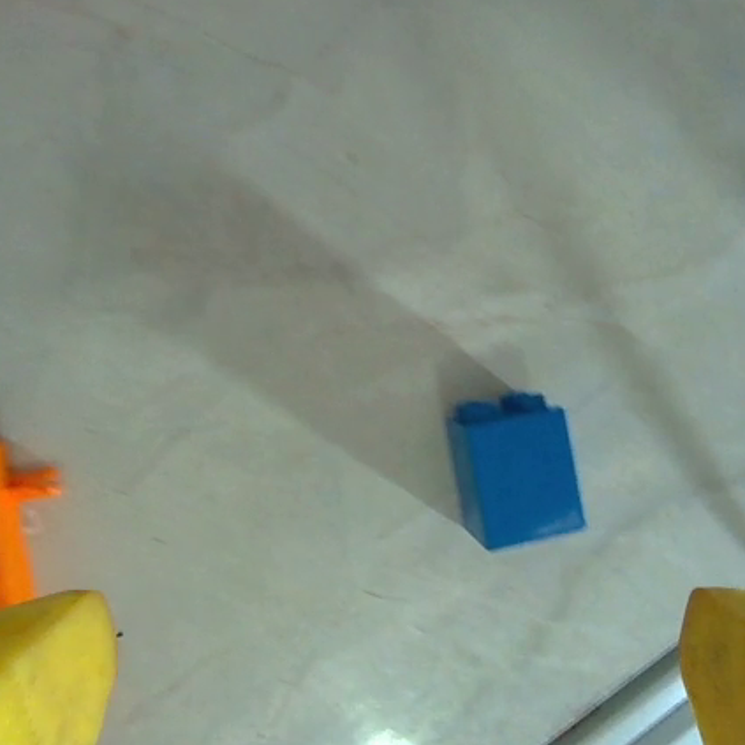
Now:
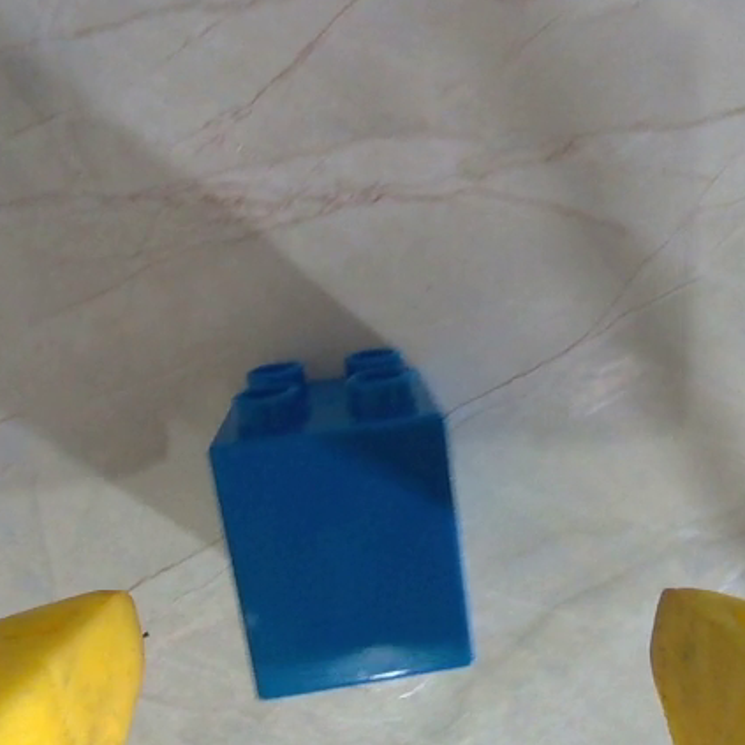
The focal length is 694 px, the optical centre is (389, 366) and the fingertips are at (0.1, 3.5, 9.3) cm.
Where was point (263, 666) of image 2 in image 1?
[491, 532]
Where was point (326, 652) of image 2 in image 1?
[519, 526]
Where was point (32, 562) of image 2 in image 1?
[335, 518]
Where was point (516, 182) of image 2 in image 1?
[570, 311]
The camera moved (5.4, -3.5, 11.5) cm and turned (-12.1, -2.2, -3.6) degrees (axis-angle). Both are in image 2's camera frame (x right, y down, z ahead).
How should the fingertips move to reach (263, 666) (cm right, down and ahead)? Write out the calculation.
Match in image 1: (491, 532)
Lens distortion: small
Corrected for the turn = (491, 532) rotated by (12.1, 2.2, 3.6) degrees = (509, 390)
Shift in y = 390 − 666 = -276 px
Pixels from centre = 390 − 366 = 24 px
Depth = (focal length × move down − pixels from centre × move ahead) ÷ shift = (694 × (-3.5) − 24 × 11.5) ÷ (-276) = (-2429 − 276) ÷ (-276) = -2705 ÷ (-276) = 9.8 cm
Right of the camera = (x − centre x) × depth ÷ focal length = (263 − 389) × 9.8 ÷ 694 = -1.8 cm
Down from the camera = (y − centre y) × depth ÷ focal length = (666 − 366) × 9.8 ÷ 694 = 4.2 cm
Offset = (right, down, depth) − fingertips = (-1.8, 4.2, 9.8) − (0.1, 3.5, 9.3) = (-1.9, 0.7, 0.5) cm
Is that point where the fingertips would close? yes
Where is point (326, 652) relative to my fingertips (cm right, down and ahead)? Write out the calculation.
Match in image 1: (519, 526)
Lens distortion: small
Corrected for the turn = (519, 526) rotated by (12.1, 2.2, 3.6) degrees = (537, 386)
Shift in y = 386 − 652 = -266 px
Pixels from centre = 386 − 366 = 20 px
Depth = (focal length × move down − pixels from centre × move ahead) ÷ shift = (694 × (-3.5) − 20 × 11.5) ÷ (-266) = (-2429 − 230) ÷ (-266) = -2659 ÷ (-266) = 10.0 cm
Right of the camera = (x − centre x) × depth ÷ focal length = (326 − 389) × 10.0 ÷ 694 = -0.9 cm
Down from the camera = (y − centre y) × depth ÷ focal length = (652 − 366) × 10.0 ÷ 694 = 4.1 cm
Offset = (right, down, depth) − fingertips = (-0.9, 4.1, 10.0) − (0.1, 3.5, 9.3) = (-1.0, 0.6, 0.7) cm
Is that point where the fingertips would close? yes
